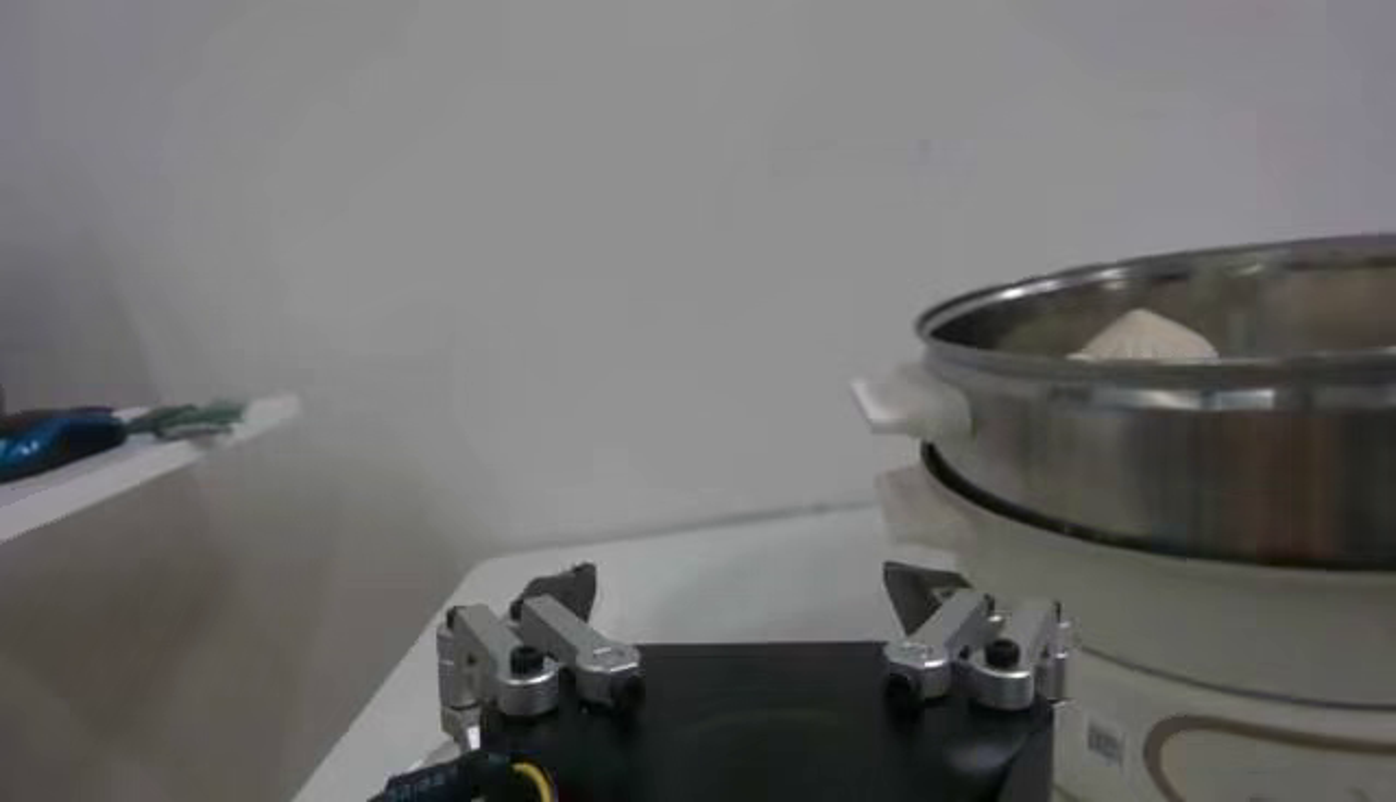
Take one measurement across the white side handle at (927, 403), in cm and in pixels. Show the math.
Real size ≈ 5.3 cm
Endpoints: (858, 403), (967, 403)
Size in pixels = 967 - 858 = 109 px
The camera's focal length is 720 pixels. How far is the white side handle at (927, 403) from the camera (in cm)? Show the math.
Depth = focal length * real size / size in pixels = 720 * 5.3 / 109 = 35.0 cm
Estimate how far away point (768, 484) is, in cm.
70.9
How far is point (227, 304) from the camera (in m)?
0.69
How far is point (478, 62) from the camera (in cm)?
62.3
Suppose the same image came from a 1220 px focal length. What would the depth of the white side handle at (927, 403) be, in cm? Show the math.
Depth = focal length * real size / size in pixels = 1220 * 5.3 / 109 = 59.3 cm
